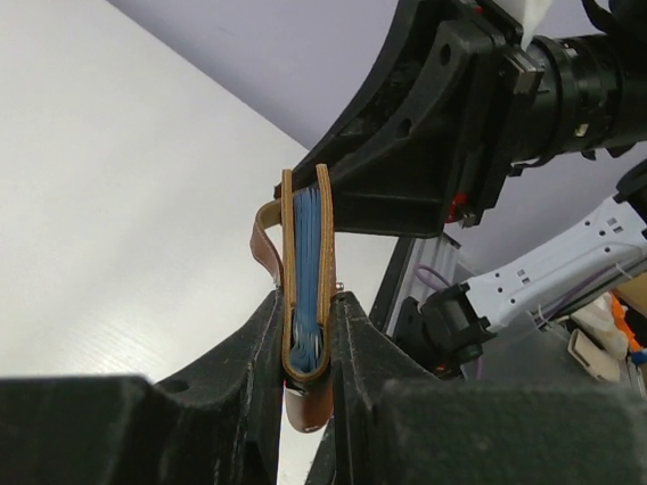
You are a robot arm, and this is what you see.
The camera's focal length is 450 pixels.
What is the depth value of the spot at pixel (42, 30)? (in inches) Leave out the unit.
25.7
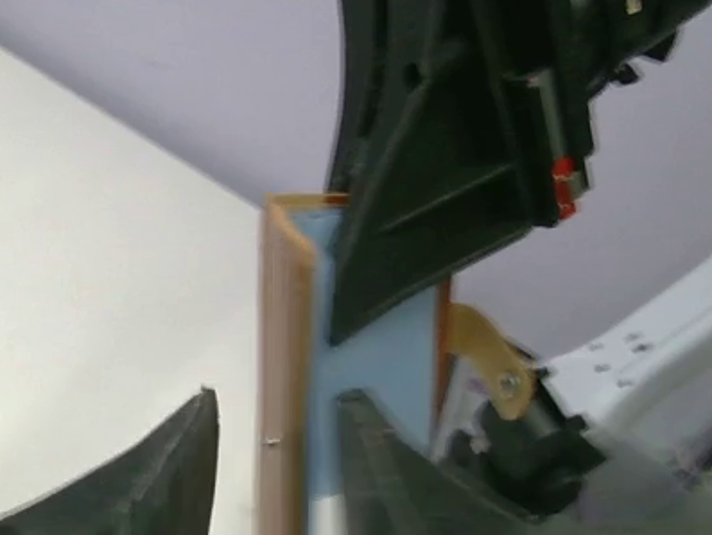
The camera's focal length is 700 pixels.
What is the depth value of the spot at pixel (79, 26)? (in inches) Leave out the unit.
32.9
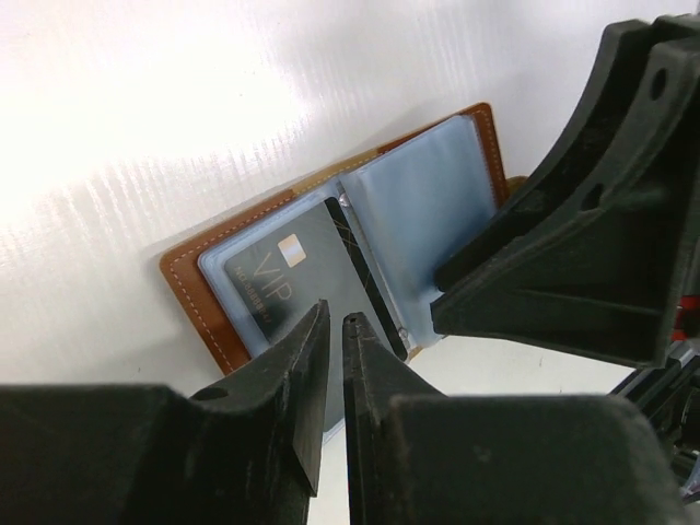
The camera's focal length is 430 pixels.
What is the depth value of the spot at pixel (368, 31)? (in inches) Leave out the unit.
7.2
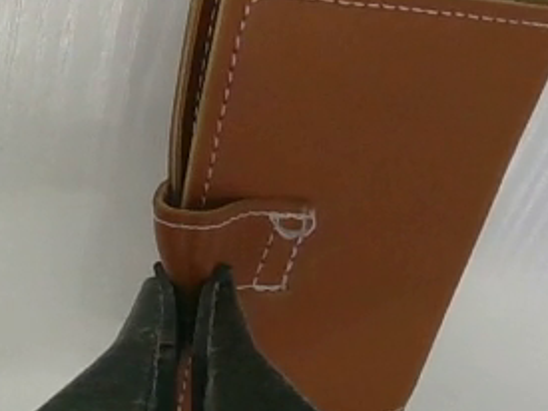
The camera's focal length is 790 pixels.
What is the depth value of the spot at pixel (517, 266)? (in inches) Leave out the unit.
7.7
